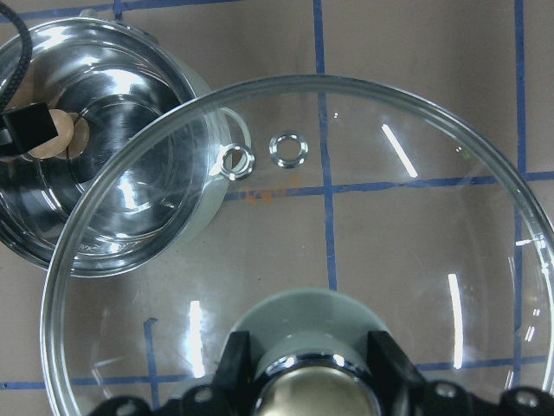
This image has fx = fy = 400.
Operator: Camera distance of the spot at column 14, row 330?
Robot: 0.531 m
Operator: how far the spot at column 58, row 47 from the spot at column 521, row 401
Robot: 0.445 m
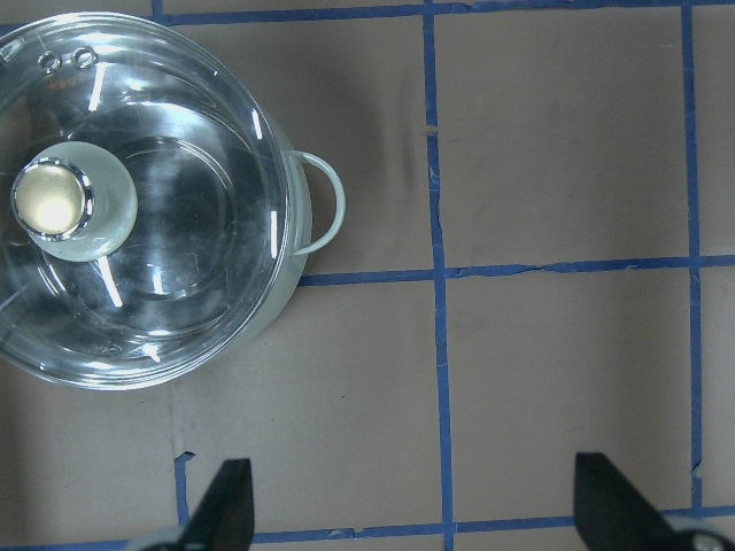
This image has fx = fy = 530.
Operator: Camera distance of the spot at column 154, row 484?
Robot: 0.487 m
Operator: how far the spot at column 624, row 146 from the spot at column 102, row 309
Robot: 0.467 m
